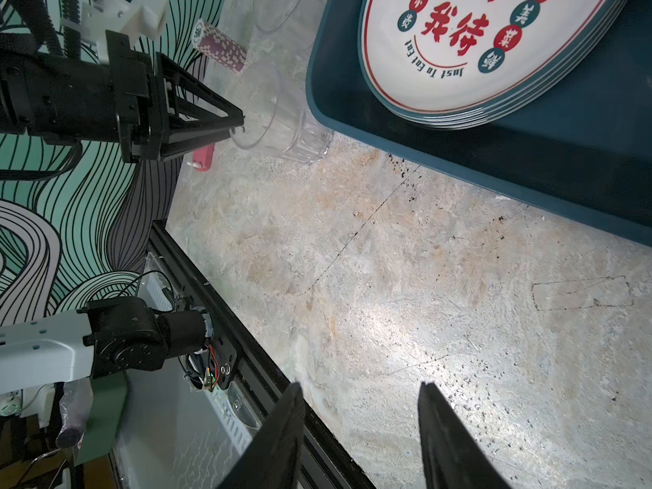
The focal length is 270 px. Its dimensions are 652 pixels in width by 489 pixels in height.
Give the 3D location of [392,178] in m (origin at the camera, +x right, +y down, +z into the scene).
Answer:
(0.070, -0.063, 0.275)

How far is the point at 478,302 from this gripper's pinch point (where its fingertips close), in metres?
0.168

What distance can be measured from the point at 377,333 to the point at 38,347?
1.151ft

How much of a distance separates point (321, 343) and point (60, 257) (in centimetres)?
58.0

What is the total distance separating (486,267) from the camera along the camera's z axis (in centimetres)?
21.3

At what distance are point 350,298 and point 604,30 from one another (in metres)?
0.275

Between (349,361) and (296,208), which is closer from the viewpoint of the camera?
(349,361)

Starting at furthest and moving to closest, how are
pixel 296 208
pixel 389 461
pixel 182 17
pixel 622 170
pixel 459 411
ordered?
pixel 182 17
pixel 296 208
pixel 389 461
pixel 459 411
pixel 622 170

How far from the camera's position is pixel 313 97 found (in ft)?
0.829

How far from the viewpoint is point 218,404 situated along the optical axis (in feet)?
1.485

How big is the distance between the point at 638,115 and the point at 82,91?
1.277ft

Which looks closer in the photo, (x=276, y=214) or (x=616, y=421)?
(x=616, y=421)

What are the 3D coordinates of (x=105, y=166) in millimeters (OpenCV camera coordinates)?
(-412, -140, 577)

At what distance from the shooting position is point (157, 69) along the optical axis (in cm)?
24.2

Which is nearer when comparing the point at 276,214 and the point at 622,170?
the point at 622,170

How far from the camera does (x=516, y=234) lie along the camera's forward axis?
200 mm

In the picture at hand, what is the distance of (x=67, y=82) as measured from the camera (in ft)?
0.733

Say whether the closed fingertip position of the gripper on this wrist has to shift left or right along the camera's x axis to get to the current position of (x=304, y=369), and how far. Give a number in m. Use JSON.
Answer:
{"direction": "left", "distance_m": 0.034}

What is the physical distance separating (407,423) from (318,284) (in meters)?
0.162

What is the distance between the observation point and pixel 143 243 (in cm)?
68.1

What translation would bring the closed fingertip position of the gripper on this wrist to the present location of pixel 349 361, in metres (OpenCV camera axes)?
(0.017, 0.070, 0.205)

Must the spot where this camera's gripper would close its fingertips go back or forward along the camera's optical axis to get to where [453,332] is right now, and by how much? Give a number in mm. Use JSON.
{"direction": "forward", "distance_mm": 134}

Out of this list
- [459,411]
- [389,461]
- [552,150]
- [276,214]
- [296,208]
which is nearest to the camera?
[552,150]

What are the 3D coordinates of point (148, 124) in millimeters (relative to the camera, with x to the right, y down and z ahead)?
(-145, -94, 249)

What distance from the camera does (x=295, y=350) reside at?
0.355 metres

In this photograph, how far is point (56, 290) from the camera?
0.624 metres

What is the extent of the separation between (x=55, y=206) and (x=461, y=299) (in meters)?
0.695
